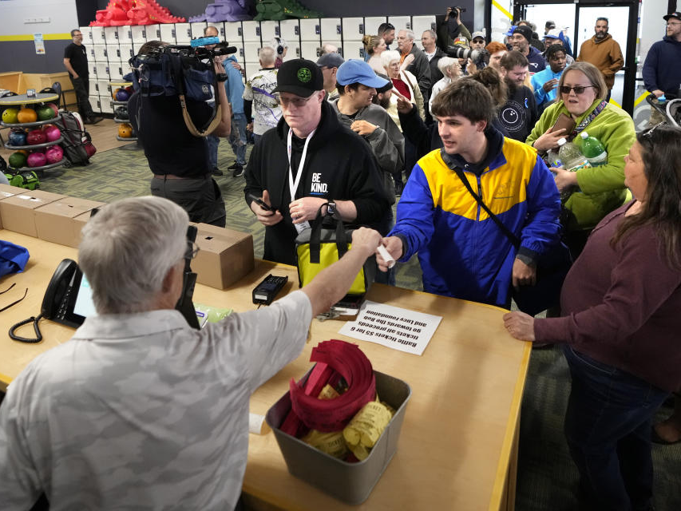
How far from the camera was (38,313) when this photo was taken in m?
2.15

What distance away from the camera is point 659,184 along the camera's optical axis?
1494 millimetres

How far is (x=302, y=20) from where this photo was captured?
29.7ft

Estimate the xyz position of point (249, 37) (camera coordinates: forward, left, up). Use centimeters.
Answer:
(944, 154, 371)

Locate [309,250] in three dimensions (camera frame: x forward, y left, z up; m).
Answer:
(1.99, 0.11, 0.02)

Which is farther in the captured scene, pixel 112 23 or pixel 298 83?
pixel 112 23

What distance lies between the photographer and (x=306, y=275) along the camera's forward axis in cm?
203

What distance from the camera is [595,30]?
23.7ft

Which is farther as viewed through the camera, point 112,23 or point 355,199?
point 112,23

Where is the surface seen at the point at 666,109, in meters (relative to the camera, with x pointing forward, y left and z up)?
(2.76, -1.66, 0.74)

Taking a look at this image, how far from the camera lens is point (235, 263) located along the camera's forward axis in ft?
7.53

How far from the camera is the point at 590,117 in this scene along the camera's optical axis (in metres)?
2.75

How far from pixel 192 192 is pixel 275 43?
174 inches

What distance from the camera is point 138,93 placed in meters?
3.11

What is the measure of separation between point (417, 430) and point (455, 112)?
47.9 inches

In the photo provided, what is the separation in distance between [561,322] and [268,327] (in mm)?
989

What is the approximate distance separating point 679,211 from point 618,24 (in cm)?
786

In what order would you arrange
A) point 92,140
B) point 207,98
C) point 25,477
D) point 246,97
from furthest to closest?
point 92,140 → point 246,97 → point 207,98 → point 25,477

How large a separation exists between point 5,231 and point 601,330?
113 inches

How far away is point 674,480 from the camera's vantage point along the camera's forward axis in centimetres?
225

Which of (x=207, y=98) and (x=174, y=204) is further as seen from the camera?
(x=207, y=98)

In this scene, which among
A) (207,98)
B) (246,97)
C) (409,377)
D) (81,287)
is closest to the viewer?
(409,377)

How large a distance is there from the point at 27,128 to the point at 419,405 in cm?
722
